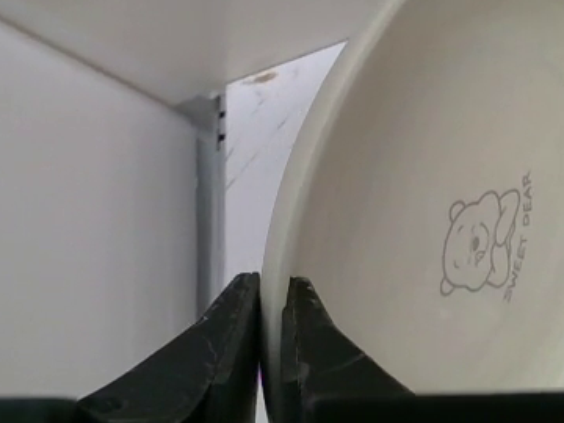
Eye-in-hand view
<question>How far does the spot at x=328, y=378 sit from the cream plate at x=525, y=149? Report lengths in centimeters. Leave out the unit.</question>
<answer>13.8</answer>
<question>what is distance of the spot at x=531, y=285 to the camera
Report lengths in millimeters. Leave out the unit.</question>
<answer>213</answer>
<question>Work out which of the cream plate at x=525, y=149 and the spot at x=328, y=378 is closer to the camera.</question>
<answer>spot at x=328, y=378</answer>
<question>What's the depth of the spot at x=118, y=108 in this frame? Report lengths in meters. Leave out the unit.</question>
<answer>0.730</answer>
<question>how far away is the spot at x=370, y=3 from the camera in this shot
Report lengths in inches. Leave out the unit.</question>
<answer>22.9</answer>
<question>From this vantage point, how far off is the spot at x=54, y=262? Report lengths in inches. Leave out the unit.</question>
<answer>24.4</answer>
